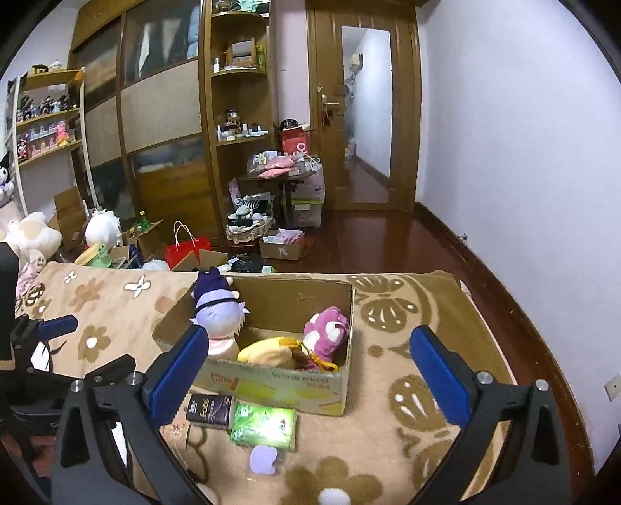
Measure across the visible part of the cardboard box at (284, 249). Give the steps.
True size: about 29.2 cm
Edges: (260, 251), (309, 247)
Apparent size = sqrt((309 - 260)^2 + (251 - 247)^2) = 49 px
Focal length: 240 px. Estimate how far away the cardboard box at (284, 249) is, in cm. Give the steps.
Distance from the camera = focal length * true size / apparent size = 240 * 29.2 / 49 = 143.0 cm
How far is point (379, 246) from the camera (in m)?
1.555
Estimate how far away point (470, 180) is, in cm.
119.6
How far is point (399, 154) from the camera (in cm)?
178.4
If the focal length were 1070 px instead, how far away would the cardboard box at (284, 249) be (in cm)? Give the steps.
Distance from the camera = focal length * true size / apparent size = 1070 * 29.2 / 49 = 637.6 cm
